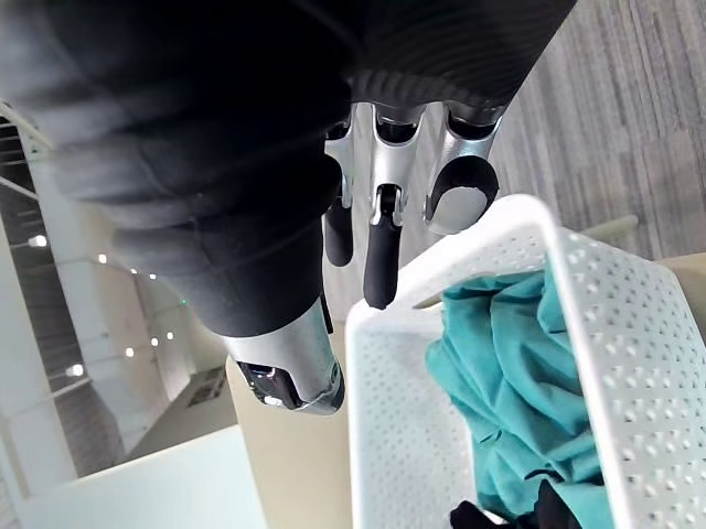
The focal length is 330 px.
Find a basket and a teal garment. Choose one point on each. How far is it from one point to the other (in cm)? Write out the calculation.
Basket: pixel (633, 333), depth ≈ 15.1 cm
Teal garment: pixel (501, 358), depth ≈ 21.4 cm
Gap in the image plane ≈ 4.1 cm
Depth gap = 21.4 − 15.1 = 6.3 cm
Distance = √(gap in the image plane² + depth gap²) = √(4.1² + 6.3²) = 7.5 cm
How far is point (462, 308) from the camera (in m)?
0.241
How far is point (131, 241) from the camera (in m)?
0.050
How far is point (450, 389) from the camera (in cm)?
25.5
